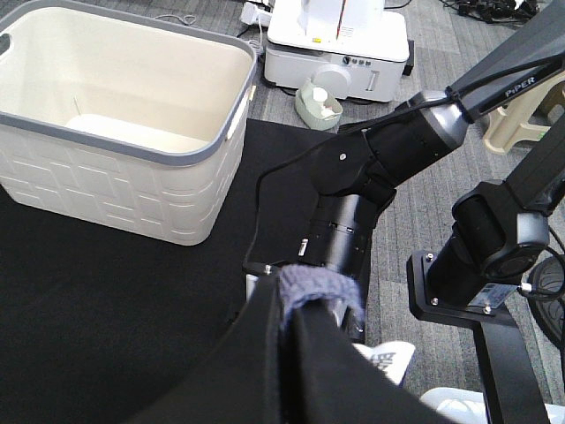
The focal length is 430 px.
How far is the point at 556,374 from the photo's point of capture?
1238mm

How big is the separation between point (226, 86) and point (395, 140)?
0.361 metres

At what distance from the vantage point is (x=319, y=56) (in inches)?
76.45

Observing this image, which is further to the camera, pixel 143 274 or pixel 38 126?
pixel 143 274

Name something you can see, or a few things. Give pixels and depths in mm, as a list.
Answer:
- cream bin [116, 169]: 524 mm

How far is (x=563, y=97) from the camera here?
2030mm

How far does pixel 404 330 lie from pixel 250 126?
2.925 feet

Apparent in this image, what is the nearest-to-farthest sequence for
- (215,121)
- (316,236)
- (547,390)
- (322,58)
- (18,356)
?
(316,236), (18,356), (215,121), (547,390), (322,58)

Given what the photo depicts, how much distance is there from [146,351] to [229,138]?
28.6 centimetres

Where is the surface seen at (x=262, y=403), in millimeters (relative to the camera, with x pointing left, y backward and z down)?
(3, -63, 30)

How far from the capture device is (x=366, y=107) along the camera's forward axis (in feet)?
6.799

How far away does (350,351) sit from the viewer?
0.264ft

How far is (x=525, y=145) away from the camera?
201.9 centimetres

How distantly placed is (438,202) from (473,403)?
1.086 metres

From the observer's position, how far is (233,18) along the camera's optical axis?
8.038ft

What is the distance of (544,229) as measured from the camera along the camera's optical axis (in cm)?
46.8

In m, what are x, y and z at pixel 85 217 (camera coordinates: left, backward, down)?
(0.290, -0.649, 0.037)

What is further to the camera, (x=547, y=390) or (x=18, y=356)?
(x=547, y=390)
